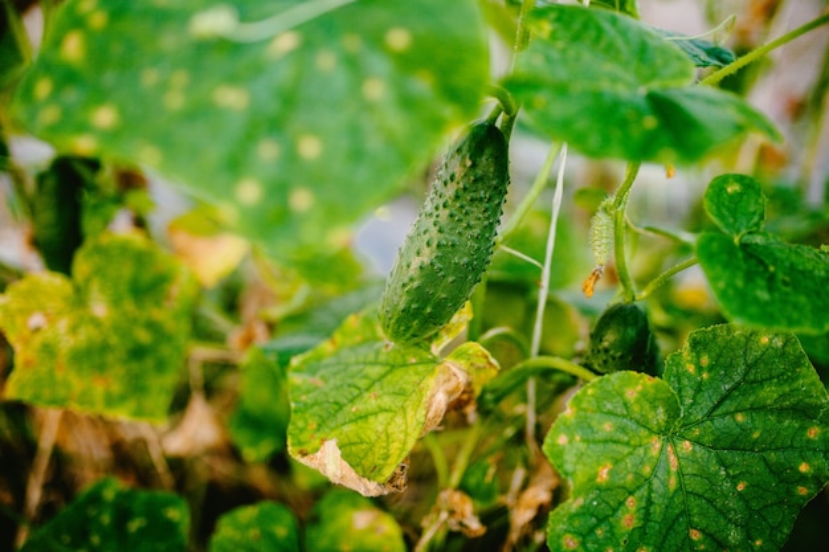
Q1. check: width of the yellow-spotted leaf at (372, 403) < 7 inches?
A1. Yes

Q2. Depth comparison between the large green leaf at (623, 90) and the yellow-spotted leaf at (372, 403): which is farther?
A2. The yellow-spotted leaf

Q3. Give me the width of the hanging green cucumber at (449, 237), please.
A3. Approx. 1.5 inches

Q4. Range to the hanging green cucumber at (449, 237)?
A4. Approx. 13.3 inches

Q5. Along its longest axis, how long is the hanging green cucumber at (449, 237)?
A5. Approx. 4.2 inches

